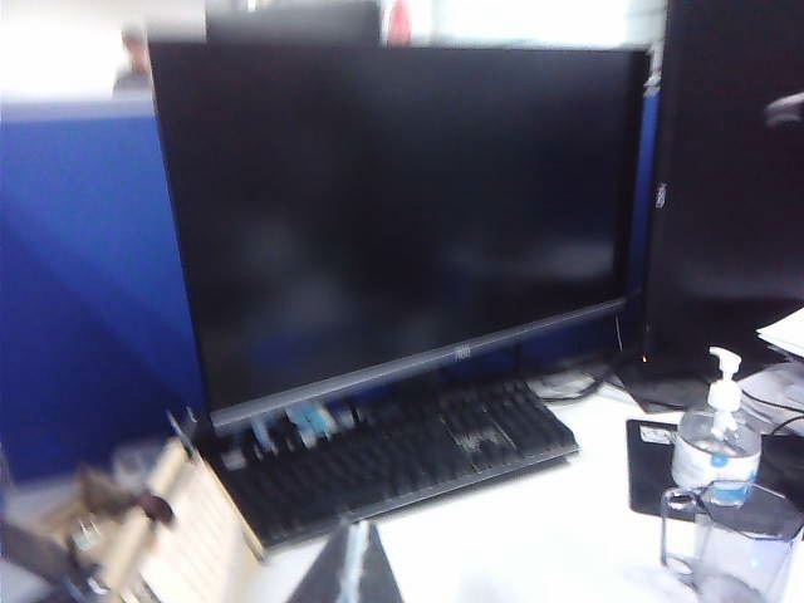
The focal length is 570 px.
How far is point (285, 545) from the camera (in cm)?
60.0
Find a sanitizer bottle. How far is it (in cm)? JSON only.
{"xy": [719, 446], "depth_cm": 61.9}
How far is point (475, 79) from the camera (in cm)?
63.6
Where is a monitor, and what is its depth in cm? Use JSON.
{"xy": [395, 212], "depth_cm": 62.5}
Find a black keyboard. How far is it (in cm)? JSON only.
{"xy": [415, 451], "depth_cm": 68.5}
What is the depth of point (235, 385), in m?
0.58
